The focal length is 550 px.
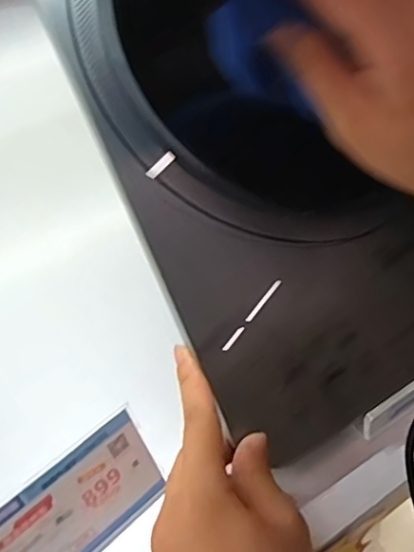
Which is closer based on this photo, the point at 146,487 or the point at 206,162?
the point at 206,162

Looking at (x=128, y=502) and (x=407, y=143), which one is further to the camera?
(x=128, y=502)

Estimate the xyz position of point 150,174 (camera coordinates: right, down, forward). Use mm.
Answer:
(-30, -57, 300)

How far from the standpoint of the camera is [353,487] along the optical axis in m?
0.36

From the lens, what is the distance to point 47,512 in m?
0.31

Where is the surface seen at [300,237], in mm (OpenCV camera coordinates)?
(57, -24, 327)

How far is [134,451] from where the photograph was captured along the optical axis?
13.18 inches

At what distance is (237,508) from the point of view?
0.27 meters

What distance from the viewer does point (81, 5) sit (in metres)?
0.29

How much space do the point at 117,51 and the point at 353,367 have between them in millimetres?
232

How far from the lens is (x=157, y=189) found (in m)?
0.30

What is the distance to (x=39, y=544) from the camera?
1.038 feet

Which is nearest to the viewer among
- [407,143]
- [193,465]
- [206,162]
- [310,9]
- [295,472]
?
[310,9]

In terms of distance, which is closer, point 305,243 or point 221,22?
point 221,22

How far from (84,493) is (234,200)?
0.18 meters

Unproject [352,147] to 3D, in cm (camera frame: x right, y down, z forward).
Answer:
(6.3, -5.6, 22.6)

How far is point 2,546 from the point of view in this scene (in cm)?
30.5

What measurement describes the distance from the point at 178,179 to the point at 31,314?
1.202 feet

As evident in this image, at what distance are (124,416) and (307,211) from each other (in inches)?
6.20

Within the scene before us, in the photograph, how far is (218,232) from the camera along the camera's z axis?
314 millimetres

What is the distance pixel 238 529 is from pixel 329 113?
0.19 metres

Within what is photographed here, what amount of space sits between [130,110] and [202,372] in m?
0.15

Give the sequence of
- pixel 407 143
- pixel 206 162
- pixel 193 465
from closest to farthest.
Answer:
pixel 407 143
pixel 193 465
pixel 206 162
